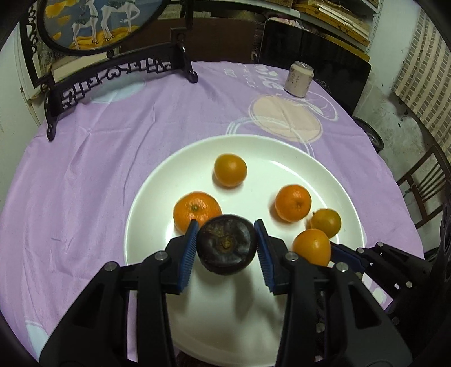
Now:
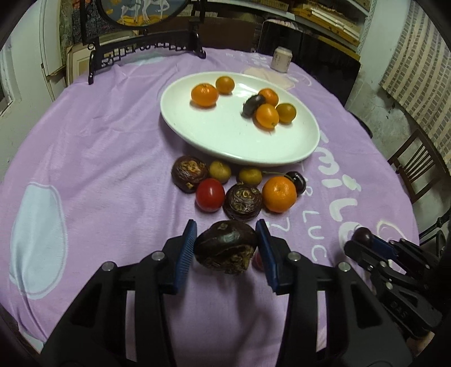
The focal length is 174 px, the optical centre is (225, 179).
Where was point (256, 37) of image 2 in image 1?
[257, 39]
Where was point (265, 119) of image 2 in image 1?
hidden
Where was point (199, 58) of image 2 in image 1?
[189, 83]
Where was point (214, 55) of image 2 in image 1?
[209, 77]
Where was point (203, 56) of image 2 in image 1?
[194, 80]
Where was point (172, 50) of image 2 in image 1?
[152, 72]
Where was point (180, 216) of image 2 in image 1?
out of view
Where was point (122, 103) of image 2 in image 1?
[80, 212]
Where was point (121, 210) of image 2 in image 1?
out of view
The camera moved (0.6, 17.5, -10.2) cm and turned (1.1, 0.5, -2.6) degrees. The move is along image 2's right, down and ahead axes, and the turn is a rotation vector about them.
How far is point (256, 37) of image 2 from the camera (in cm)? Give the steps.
Same point in image 1: (257, 39)
Lens distortion: too large to triangulate
Estimated depth ≈ 92.5 cm
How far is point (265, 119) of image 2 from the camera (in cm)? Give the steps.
Same point in image 1: hidden, so can't triangulate
Estimated depth ≈ 24.6 cm
